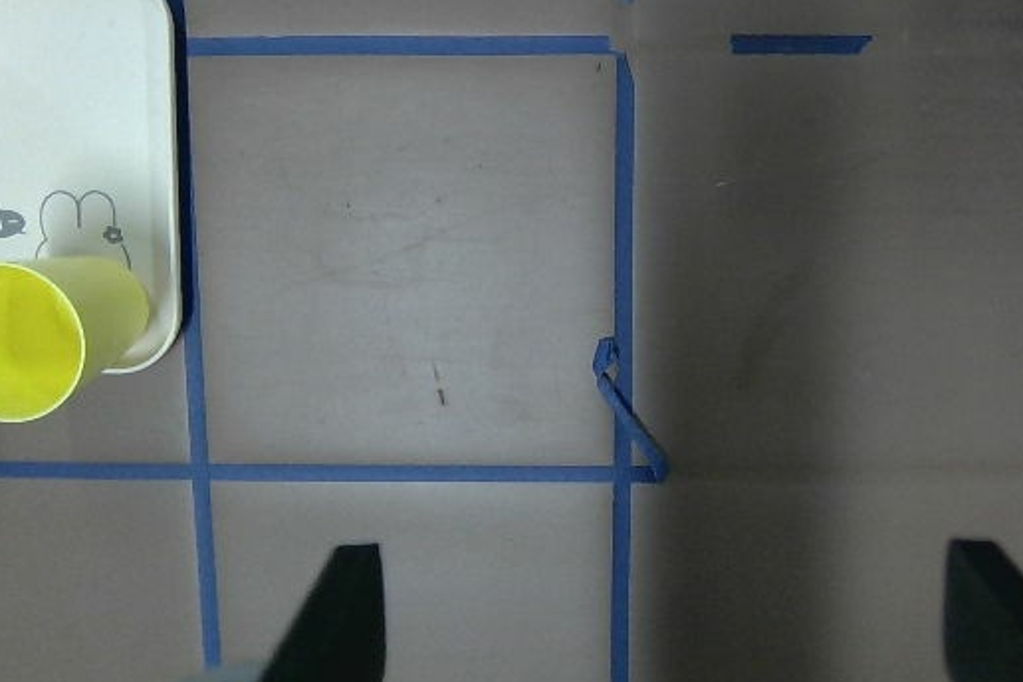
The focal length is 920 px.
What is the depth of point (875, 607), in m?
0.526
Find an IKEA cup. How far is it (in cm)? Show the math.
Position in the image: (44, 322)
Endpoints: (53, 258), (53, 409)
Apparent size = 409 - 258 = 151 px
Actual size ~ 7.2 cm
Distance = focal length * actual size / apparent size = 920 * 7.2 / 151 = 43.9 cm
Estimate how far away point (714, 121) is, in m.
0.491
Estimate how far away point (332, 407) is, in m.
0.515
